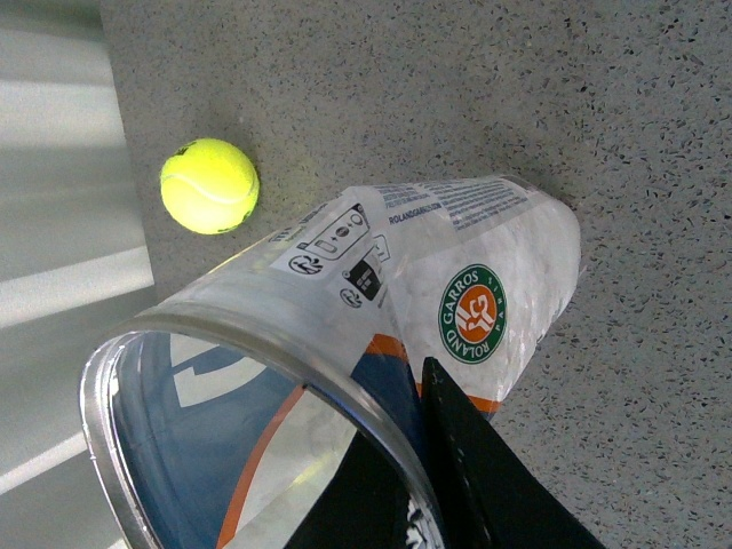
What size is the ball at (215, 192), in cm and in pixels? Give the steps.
Physical size ≈ 6.5 cm
Edges: (175, 152), (243, 220)
Size in the image = √((243 - 175)² + (220 - 152)²) = 96 px
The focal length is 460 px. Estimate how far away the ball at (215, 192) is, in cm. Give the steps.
Distance = focal length × physical size / size in the image = 460 × 6.5 / 96 = 31.1 cm
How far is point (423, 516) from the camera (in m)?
0.070
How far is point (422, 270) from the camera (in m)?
0.115
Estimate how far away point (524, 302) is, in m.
0.153
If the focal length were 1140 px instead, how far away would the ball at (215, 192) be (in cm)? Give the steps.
Distance = focal length × physical size / size in the image = 1140 × 6.5 / 96 = 77.2 cm
